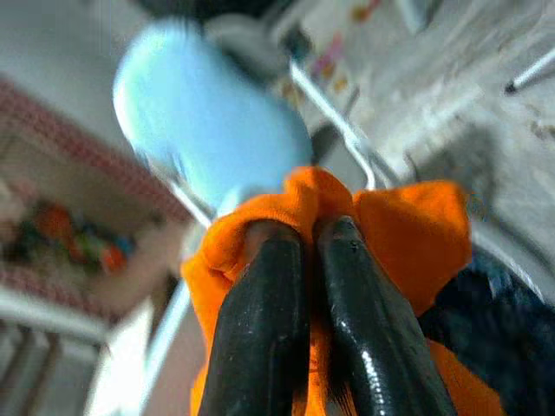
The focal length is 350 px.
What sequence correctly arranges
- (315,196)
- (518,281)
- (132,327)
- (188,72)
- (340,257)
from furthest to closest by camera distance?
1. (132,327)
2. (188,72)
3. (518,281)
4. (315,196)
5. (340,257)

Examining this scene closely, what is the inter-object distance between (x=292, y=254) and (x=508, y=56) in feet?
4.377

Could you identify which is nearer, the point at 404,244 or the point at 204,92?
the point at 404,244

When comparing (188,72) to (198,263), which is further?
(188,72)

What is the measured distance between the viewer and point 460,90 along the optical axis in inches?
45.67

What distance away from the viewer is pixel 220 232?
0.318 feet

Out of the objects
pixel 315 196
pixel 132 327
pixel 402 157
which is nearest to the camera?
pixel 315 196

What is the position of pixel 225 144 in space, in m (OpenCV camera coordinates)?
(-0.121, -0.142, 0.757)

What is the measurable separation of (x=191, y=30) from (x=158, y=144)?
0.250 meters

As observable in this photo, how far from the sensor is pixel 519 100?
98.7 cm

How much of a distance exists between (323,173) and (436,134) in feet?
3.771

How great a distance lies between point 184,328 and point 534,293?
334 mm

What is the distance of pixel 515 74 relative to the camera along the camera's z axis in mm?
1041

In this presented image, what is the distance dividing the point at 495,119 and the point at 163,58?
2.973 feet

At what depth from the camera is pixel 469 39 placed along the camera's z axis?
1.254m

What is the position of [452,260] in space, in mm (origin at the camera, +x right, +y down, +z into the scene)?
(56, 17, 117)

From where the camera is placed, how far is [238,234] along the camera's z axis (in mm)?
93

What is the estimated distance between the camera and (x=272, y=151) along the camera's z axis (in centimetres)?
74.7

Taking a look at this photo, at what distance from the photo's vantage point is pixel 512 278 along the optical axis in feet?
0.742

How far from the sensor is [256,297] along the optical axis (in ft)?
0.203

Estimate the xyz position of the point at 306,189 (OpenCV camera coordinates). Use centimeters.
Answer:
(0.7, -0.6, 9.9)

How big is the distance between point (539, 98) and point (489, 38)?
37.2 centimetres

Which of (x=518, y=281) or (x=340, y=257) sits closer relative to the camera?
(x=340, y=257)
